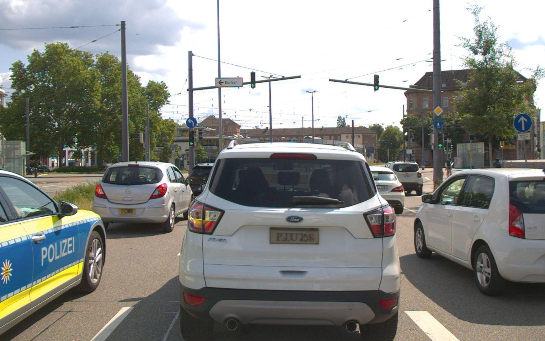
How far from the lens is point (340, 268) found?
3.57 meters

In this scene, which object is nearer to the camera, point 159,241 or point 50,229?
point 50,229

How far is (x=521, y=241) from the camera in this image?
18.5 ft

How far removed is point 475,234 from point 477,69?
15.6m

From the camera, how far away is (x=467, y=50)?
20134mm

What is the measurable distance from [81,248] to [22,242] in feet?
4.20

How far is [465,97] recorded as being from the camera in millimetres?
21414

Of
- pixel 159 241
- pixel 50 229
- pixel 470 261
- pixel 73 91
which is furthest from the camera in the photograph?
pixel 73 91

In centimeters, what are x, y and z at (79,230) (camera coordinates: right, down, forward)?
(-202, 59, 530)

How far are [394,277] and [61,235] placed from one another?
3145 mm

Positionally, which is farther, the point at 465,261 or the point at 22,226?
the point at 465,261

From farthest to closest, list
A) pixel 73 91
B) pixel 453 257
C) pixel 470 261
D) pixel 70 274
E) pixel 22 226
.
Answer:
pixel 73 91, pixel 453 257, pixel 470 261, pixel 70 274, pixel 22 226

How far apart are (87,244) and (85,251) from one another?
19 centimetres

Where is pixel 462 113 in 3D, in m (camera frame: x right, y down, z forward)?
(7.82, -2.24, 20.83)

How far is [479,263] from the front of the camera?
21.1 feet

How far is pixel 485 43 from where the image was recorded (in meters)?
20.1

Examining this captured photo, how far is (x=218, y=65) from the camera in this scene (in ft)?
115

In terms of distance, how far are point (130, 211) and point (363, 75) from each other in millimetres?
20551

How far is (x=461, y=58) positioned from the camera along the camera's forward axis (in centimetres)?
2181

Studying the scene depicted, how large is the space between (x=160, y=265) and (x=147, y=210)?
3.12m

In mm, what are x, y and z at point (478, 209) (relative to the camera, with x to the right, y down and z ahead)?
(2645, 475, 6498)

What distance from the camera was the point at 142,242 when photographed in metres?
9.76
